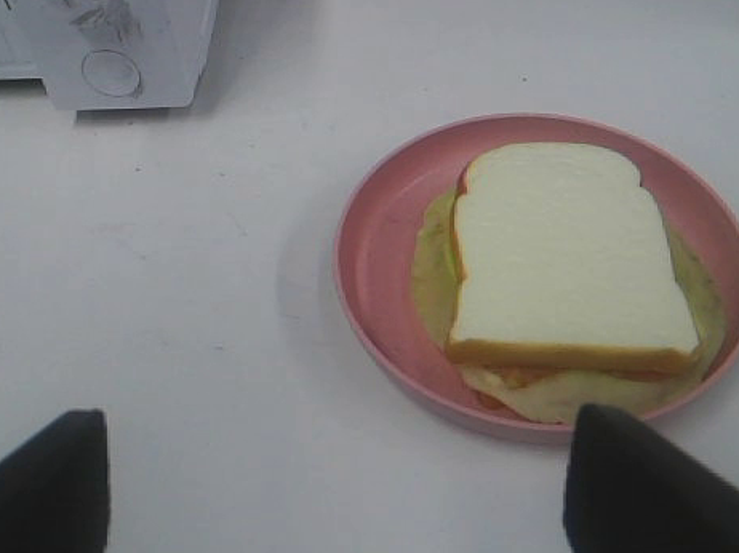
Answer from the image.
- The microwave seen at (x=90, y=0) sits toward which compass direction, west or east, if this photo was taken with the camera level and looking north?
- West.
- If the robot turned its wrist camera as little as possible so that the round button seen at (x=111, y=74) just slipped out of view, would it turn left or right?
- Right.
